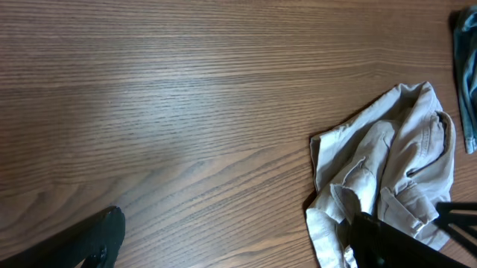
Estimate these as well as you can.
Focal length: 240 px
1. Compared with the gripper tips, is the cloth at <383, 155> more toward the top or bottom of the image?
top
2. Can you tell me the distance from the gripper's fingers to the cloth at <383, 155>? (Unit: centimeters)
32.2 centimeters
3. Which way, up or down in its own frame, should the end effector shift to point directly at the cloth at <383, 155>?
down
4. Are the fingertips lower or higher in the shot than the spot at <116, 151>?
lower
